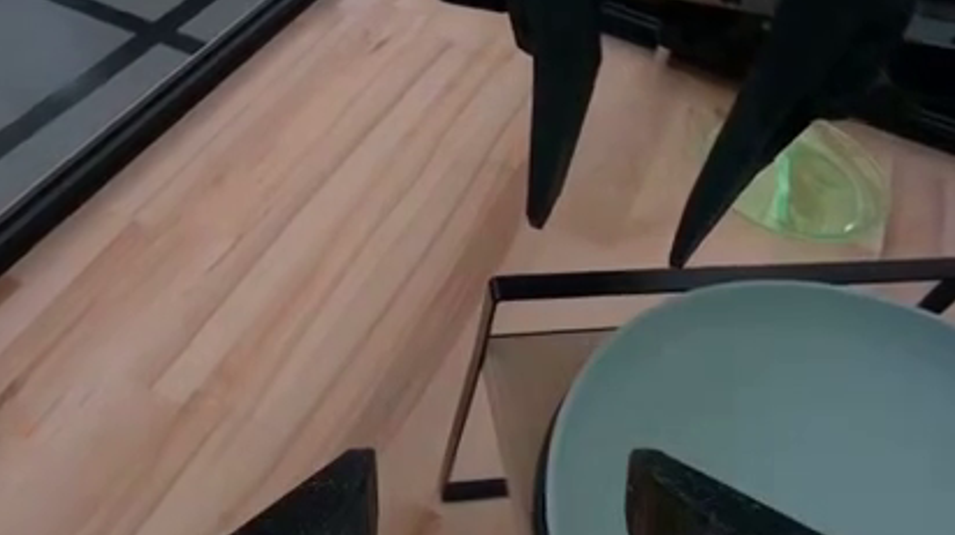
do i go right to grab the mint-green plate near 814,390?
A) Yes B) No
Answer: A
If I'm looking through this camera, how far away is the mint-green plate near 814,390?
A) 40 in B) 20 in C) 10 in
Answer: C
